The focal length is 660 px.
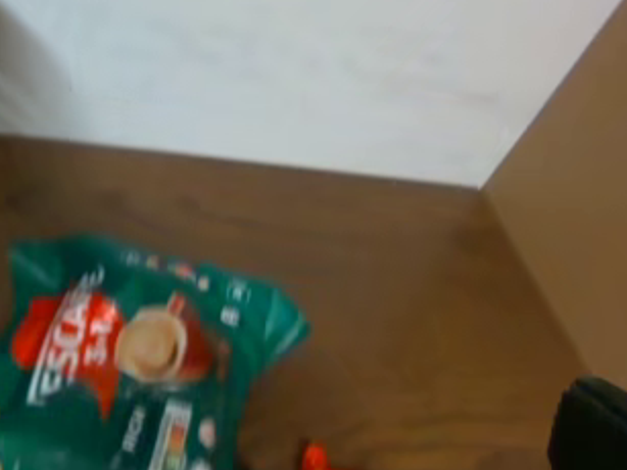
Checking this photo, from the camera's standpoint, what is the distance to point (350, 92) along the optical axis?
0.703 metres

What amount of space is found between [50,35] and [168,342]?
1.026 feet

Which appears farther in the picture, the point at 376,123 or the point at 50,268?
the point at 376,123

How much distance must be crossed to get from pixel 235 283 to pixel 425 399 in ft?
0.692

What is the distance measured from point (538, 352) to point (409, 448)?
20.6 cm

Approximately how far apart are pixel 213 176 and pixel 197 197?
0.040m

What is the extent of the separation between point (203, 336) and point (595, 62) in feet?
1.707

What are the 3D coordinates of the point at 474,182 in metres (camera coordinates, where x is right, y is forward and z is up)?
(0.194, 0.864, 0.066)

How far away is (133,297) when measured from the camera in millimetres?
459

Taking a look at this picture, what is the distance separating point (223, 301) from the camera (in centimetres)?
48.8

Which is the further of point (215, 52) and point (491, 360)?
point (491, 360)

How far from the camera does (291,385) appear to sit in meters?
0.558

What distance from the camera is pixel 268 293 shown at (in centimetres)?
51.2

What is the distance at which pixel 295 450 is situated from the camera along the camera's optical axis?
51.9 cm

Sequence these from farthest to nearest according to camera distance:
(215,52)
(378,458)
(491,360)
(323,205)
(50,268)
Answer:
(323,205), (491,360), (215,52), (378,458), (50,268)

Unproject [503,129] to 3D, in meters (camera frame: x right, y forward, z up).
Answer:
(0.213, 0.804, 0.122)

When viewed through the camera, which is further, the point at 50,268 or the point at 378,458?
the point at 378,458

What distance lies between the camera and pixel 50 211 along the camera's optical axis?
583 mm

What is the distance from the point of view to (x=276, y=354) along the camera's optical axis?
51.7 centimetres

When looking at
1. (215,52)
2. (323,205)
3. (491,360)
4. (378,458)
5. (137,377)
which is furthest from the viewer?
(323,205)

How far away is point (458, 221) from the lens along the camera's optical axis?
2.640 ft

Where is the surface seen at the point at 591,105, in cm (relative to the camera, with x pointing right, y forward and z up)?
(28.0, 73.3, 13.5)

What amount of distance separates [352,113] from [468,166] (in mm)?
187
